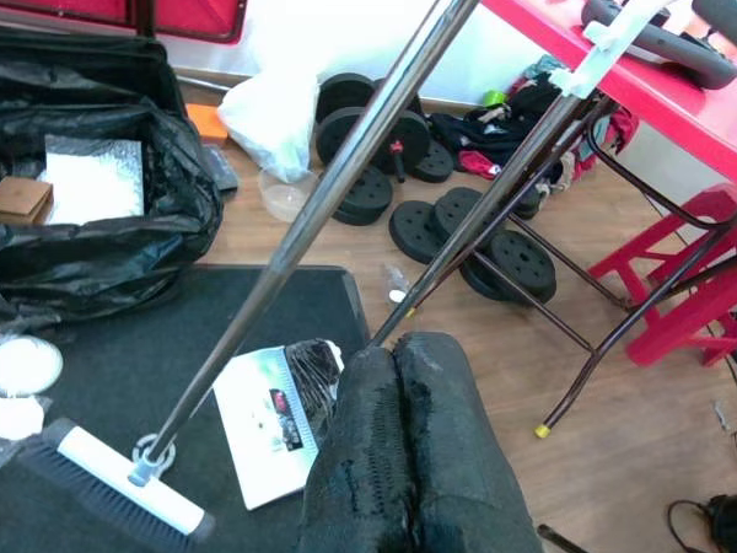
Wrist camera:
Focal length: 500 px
Range to pixel (53, 463), in cm? Leave out the unit.
Answer: 75
What's the camera's distance to pixel (230, 95), in cm? Leave out the unit.
Answer: 125
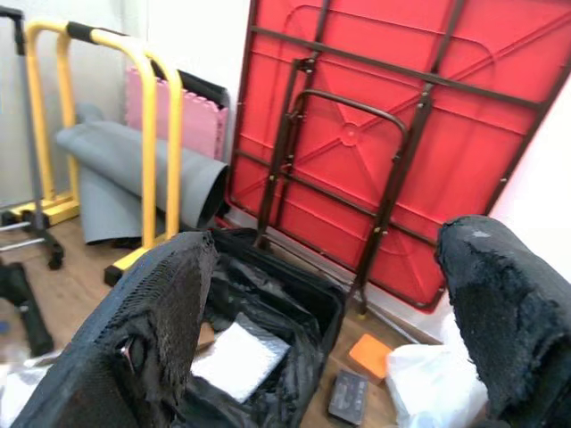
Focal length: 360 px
Range to pixel (525, 317), in cm? Leave out the unit.
Answer: 7
What's the camera's distance to pixel (361, 378), in cm? Leave out the unit.
Answer: 105
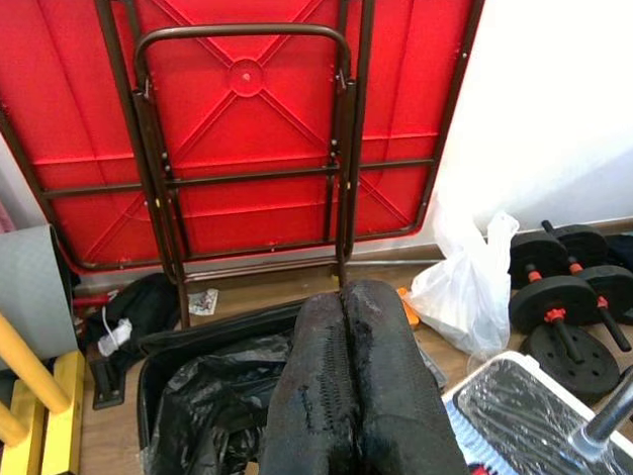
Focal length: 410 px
Range to pixel (624, 106), in cm? Leave out the unit.
Answer: 107
What's the camera's distance to pixel (303, 285), in cm? Leave out the unit.
Answer: 118
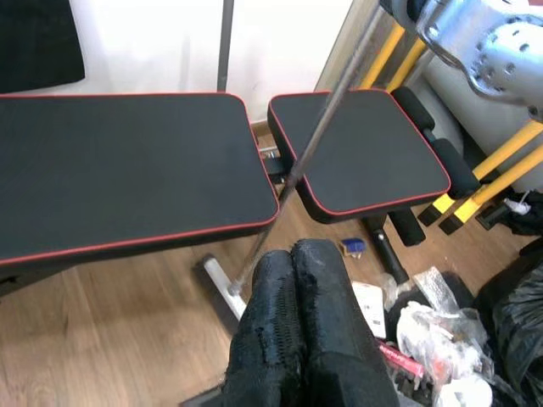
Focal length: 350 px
Range to pixel (85, 191), in cm? Leave out the unit.
Answer: 47
What's the camera's distance to pixel (48, 206), in cm? Leave out the unit.
Answer: 44
